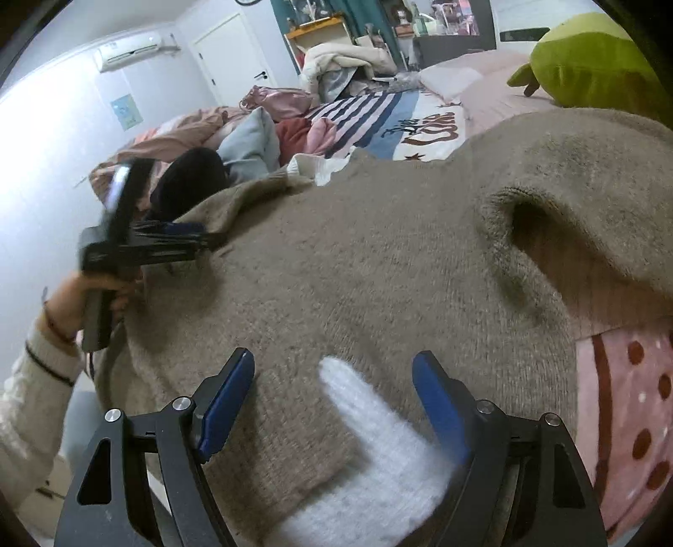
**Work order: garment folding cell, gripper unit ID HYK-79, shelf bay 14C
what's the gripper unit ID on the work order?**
HYK-79

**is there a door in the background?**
Yes, a white one.

**camera-to-striped blanket at (x=370, y=114) minus camera-to-surface at (x=348, y=343)? No need to be exact.**
48 centimetres

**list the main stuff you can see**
Knitwear, bedding, green plush, pile of clothes, wall AC, door, someone's hand holding a gripper.

**Based on this photo, what's the distance between the striped blanket at (x=370, y=114) and the surface at (x=138, y=325)? No need to be exact.**
76 centimetres

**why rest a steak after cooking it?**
So it keeps more of its juices when cut.

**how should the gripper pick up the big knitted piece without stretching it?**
Pinch a thick fold, lift slowly.

